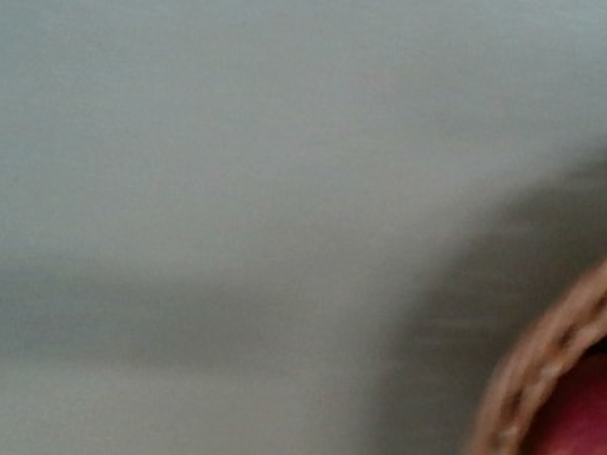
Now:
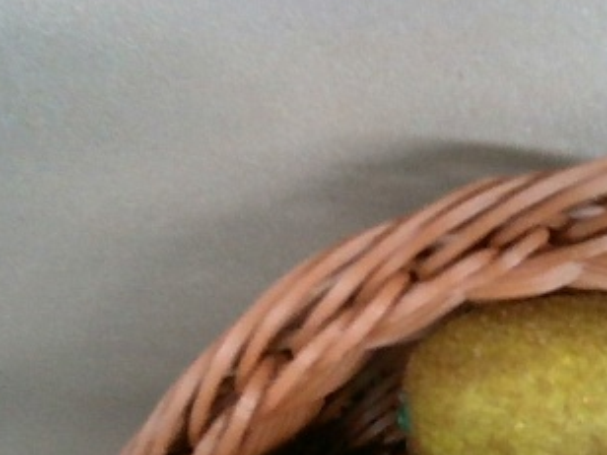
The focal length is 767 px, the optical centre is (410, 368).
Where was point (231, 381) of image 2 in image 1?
[601, 295]
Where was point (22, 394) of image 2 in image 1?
[376, 312]
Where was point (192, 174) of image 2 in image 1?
[511, 161]
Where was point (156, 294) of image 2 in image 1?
[476, 242]
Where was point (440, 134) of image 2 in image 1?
out of view
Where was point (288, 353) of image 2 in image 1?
out of view
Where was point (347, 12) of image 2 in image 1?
out of view
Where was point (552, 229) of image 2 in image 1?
out of view
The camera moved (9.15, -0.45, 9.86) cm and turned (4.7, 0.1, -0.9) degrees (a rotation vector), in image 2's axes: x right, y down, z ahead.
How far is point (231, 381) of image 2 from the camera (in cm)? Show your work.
In image 1: (601, 295)
Lens distortion: small
Without the rotation = (601, 295) rotated by (-4.7, -0.1, 0.9) degrees = (599, 361)
Disparity in x = 599 - 231 = 368 px
Pixels from centre = 599 - 410 = 189 px
Depth = (focal length × move right - pixels from centre × move ahead) / disparity = (767 × 9.15 - 189 × 9.86) / 368 = (7018.05 - 1863.54) / 368 = 5154.51 / 368 = 14.0 cm
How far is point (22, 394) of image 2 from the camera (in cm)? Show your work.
In image 1: (376, 312)
Lens distortion: small
Without the rotation = (376, 312) rotated by (-4.7, -0.1, 0.9) degrees = (375, 374)
Disparity in x = 375 - 22 = 353 px
Pixels from centre = 375 - 410 = -35 px
Depth = (focal length × move right - pixels from centre × move ahead) / disparity = (767 × 9.15 - (-35) × 9.86) / 353 = (7018.05 - (-345.1)) / 353 = 7363.15 / 353 = 20.9 cm
